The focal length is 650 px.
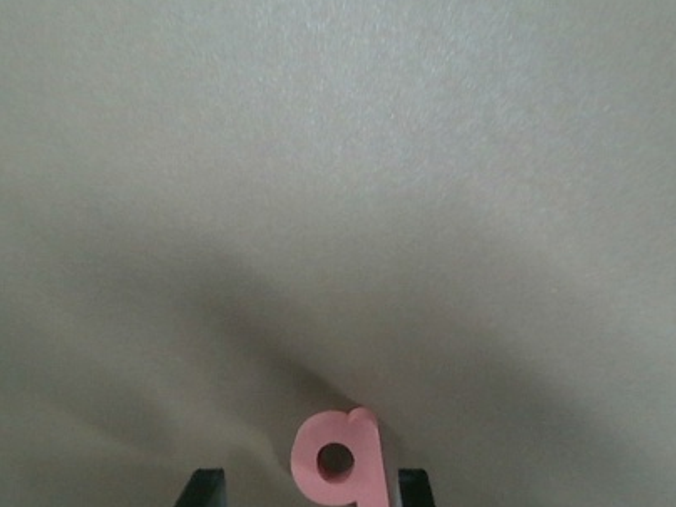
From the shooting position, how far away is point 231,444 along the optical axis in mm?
184

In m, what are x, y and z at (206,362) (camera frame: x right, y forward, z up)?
(-0.037, 0.181, -0.030)

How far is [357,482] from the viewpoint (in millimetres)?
175

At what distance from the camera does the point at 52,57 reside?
0.174 meters

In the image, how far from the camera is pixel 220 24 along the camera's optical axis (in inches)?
6.70

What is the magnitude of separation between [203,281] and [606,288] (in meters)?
0.109

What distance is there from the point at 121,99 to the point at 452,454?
132 millimetres

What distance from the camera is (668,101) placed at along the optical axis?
16.4 centimetres

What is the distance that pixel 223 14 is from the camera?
0.170m

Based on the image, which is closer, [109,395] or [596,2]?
[596,2]

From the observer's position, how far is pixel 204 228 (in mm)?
177

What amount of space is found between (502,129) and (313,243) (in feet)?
0.190

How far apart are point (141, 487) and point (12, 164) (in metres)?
0.098

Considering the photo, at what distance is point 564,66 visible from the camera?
0.542ft

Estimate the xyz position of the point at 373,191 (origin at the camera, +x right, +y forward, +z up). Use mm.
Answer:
(10, 172, 16)

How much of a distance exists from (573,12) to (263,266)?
0.104 meters

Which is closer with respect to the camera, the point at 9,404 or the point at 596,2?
the point at 596,2

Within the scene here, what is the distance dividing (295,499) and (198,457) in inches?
1.19

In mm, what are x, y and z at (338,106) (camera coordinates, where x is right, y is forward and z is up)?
(0, 170, 39)

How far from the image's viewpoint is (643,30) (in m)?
0.163
